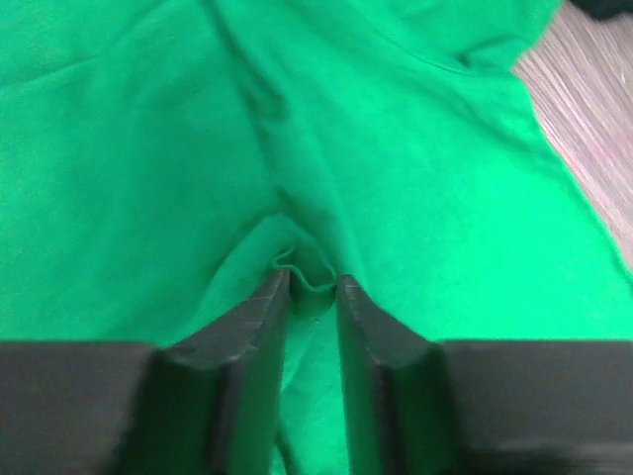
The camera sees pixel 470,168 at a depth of 18.5 centimetres.
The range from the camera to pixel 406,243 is 18.2 centimetres.
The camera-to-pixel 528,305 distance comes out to 21.5 centimetres.
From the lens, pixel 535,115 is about 19.9 centimetres away.
